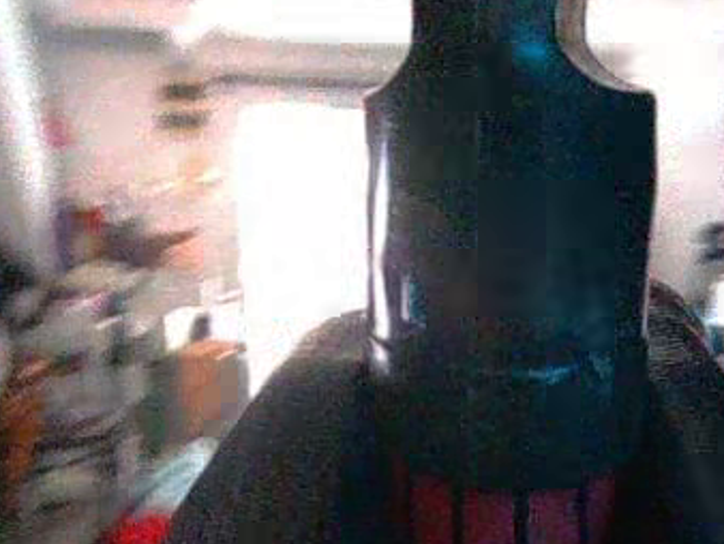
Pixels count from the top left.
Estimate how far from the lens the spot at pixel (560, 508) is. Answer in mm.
Approx. 63 mm.

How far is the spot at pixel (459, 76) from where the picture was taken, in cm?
Approx. 6.0 cm.

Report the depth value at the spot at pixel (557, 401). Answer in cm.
Approx. 6.0 cm.

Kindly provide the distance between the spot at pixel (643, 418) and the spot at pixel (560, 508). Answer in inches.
Approx. 0.4 in.

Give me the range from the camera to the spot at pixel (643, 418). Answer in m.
Approx. 0.066 m.

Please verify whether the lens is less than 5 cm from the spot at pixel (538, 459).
No.

